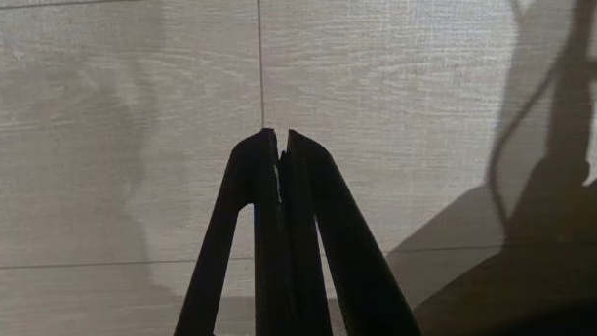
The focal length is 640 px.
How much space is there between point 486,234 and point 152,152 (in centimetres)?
25.5

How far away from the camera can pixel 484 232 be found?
0.492 metres

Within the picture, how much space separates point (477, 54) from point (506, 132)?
6.2 cm

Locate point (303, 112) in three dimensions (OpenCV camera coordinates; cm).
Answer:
(0.3, -3.9, 44.5)

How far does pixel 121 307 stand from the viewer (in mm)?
491

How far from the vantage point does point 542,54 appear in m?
0.444

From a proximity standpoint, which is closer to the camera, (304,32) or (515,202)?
(304,32)

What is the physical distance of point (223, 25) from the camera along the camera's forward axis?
1.372ft

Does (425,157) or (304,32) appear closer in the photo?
(304,32)

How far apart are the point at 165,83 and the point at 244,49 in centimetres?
5.9

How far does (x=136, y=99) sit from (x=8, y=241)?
155mm

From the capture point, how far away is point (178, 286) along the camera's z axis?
1.602 ft

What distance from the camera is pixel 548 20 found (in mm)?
436

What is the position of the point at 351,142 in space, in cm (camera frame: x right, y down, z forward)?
(3.6, -1.9, 45.6)

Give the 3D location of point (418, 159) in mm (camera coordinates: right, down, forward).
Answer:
(84, -6, 465)

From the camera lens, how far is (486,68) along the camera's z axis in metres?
0.445

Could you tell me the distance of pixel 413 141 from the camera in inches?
18.11

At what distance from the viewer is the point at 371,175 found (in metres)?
0.467

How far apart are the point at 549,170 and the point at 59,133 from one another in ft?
1.150

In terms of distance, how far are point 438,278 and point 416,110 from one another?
0.138 m
